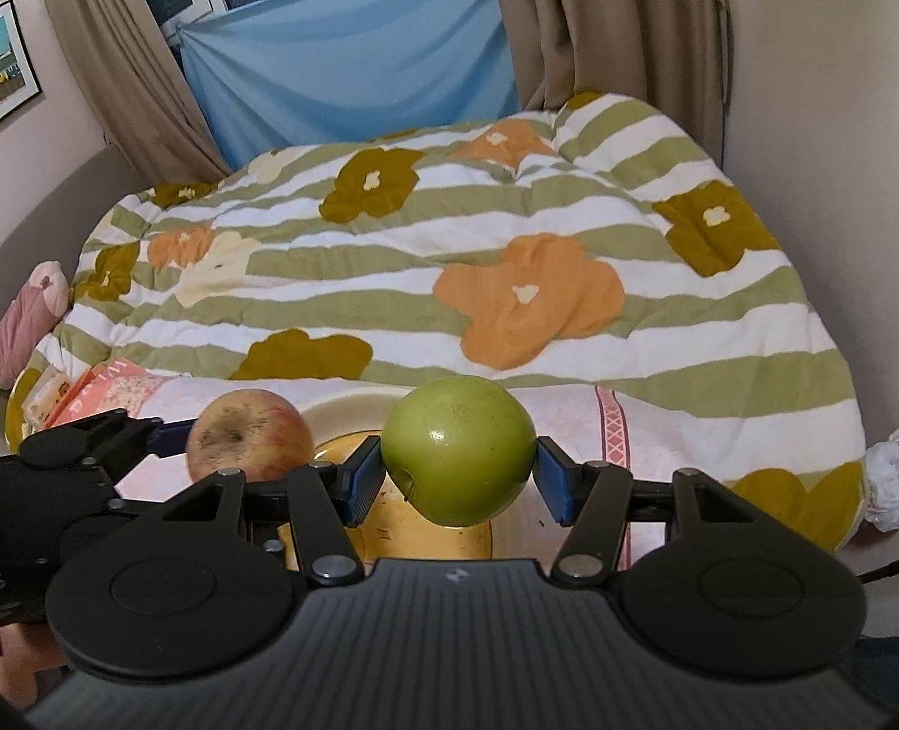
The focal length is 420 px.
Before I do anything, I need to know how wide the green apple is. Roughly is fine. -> 5 centimeters.
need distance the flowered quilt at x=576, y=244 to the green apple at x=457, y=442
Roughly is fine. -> 57 centimeters.
